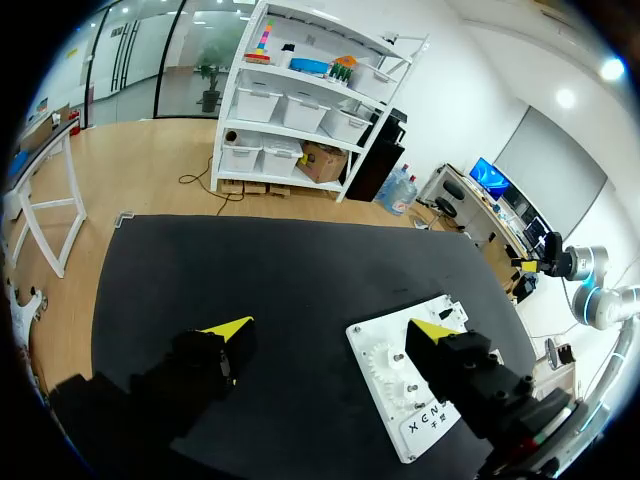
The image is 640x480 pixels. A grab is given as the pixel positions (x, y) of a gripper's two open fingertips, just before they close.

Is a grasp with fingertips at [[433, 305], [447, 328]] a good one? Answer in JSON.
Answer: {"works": true}

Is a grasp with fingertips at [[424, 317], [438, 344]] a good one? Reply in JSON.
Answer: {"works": false, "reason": "misses"}

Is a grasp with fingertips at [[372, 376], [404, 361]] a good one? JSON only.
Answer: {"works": true}

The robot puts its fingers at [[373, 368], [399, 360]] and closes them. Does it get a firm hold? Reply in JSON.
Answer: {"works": true}

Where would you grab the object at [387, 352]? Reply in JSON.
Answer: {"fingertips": [[367, 367], [403, 359]]}

